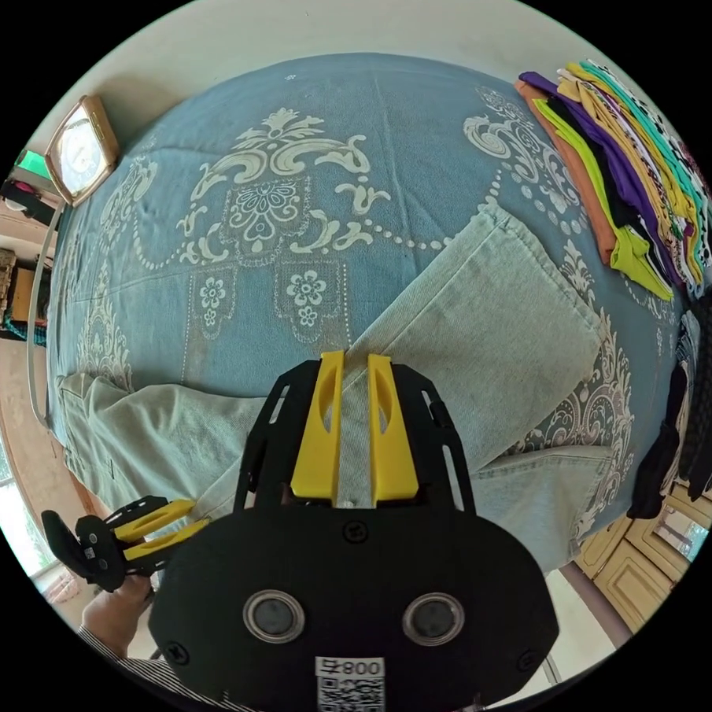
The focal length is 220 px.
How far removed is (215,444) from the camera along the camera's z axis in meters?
0.209

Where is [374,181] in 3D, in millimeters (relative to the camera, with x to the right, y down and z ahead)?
(20, -200, 208)

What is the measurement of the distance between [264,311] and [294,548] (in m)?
0.218

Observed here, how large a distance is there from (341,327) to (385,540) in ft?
0.615

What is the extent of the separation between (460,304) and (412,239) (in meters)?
0.083

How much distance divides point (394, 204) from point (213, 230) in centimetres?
22.3

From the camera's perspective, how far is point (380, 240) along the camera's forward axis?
210 mm

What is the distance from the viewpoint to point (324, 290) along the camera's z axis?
215 mm

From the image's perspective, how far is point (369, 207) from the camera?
0.210 meters

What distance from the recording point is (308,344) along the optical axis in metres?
0.216

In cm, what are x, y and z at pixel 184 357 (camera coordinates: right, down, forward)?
(-21.5, 0.0, 23.0)

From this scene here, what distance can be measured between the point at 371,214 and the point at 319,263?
0.258 ft

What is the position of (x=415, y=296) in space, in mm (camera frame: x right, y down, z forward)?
(56, -56, 201)

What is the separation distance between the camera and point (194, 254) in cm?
22.6

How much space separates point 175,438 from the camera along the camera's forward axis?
0.696 ft

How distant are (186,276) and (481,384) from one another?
36.8 cm

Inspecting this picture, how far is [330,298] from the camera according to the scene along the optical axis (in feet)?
0.703

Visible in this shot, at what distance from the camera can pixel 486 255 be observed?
19.4 centimetres

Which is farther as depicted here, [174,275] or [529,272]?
[174,275]
